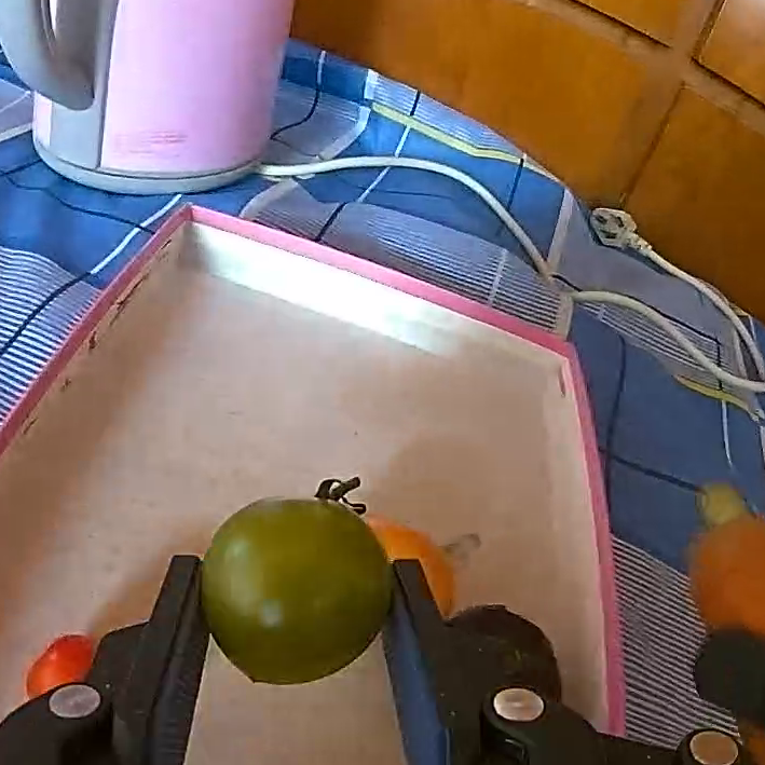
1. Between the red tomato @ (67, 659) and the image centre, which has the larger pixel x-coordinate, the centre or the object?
the centre
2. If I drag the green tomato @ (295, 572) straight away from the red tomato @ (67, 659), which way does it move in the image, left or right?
right
